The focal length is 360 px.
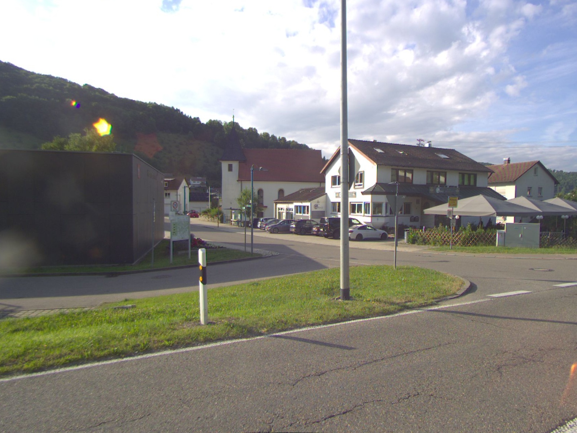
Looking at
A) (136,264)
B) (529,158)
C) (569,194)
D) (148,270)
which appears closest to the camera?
(148,270)

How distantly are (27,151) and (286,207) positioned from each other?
1396 inches

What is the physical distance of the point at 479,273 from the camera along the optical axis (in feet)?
36.9

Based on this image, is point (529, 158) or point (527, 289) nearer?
point (527, 289)

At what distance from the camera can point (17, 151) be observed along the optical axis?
691 inches

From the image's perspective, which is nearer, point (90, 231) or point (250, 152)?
point (90, 231)

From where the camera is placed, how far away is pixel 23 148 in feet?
57.9

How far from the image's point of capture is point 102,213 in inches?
732

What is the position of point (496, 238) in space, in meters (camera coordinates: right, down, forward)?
(13.70, 1.39, 23.36)

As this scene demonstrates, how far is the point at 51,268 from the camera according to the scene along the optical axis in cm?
1611

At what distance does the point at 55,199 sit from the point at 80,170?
185 cm

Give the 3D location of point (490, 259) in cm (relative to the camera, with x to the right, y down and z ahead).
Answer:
(895, 183, 1573)

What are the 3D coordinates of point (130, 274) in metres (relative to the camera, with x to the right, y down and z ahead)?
(-6.74, 2.38, 15.08)

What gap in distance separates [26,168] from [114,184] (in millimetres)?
4072

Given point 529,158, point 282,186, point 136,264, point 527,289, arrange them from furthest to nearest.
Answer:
point 282,186 > point 529,158 > point 136,264 > point 527,289

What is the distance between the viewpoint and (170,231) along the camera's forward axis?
1813 cm

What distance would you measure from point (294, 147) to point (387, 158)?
124 feet

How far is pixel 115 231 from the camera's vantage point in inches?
738

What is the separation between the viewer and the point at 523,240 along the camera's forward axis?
2268cm

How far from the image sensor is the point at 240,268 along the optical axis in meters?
15.3

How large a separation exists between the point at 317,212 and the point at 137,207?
86.7 feet

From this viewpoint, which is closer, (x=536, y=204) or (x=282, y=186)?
(x=536, y=204)

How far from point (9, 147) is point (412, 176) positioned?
109 ft
